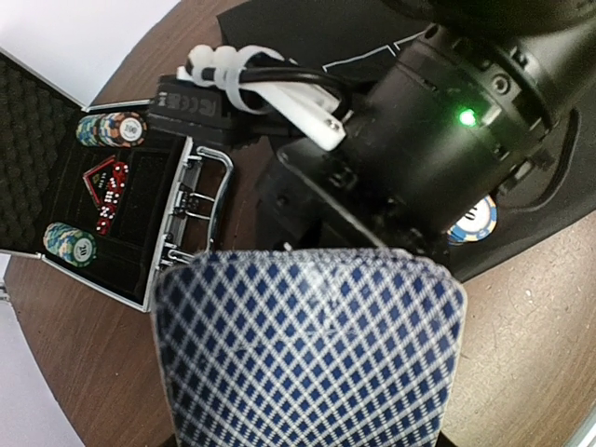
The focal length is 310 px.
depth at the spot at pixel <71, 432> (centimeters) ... 28
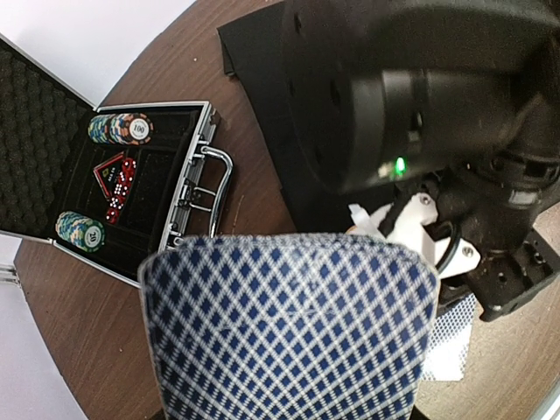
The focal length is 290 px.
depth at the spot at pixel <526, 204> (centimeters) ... 10
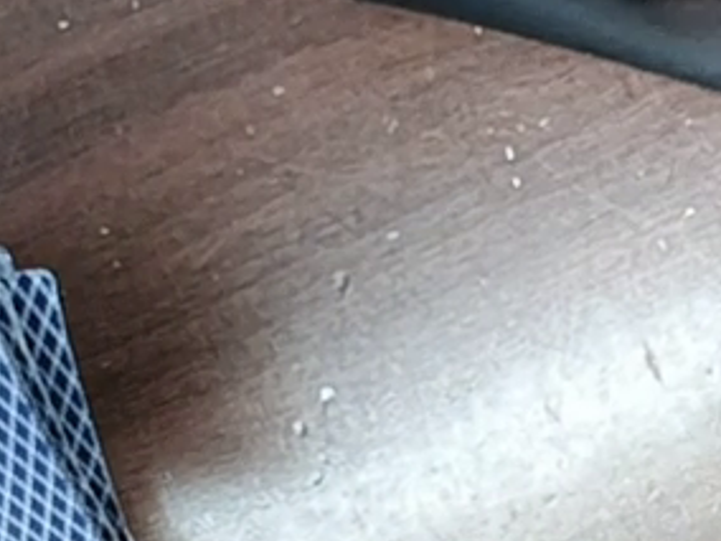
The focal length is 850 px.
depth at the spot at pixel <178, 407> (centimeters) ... 15
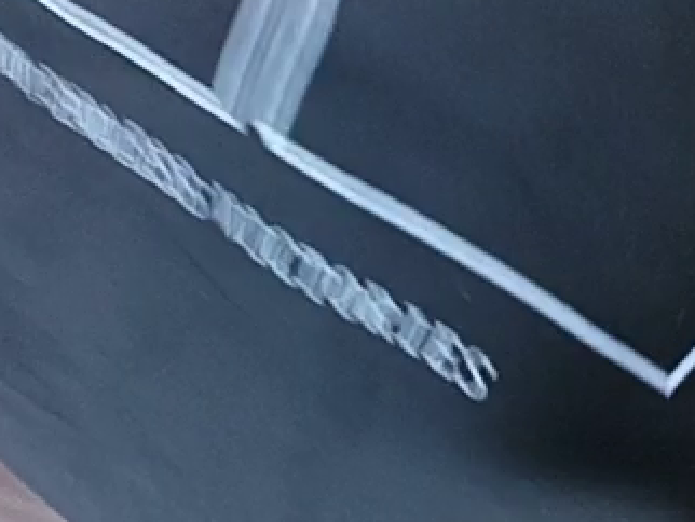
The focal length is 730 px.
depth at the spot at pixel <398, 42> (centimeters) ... 9
